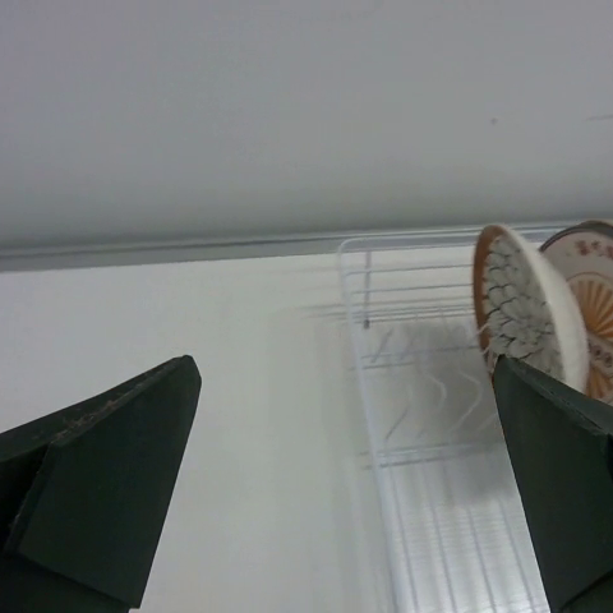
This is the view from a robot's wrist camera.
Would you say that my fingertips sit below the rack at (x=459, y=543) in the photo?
no

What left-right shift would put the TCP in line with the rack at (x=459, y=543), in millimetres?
87 right

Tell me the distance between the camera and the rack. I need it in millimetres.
431

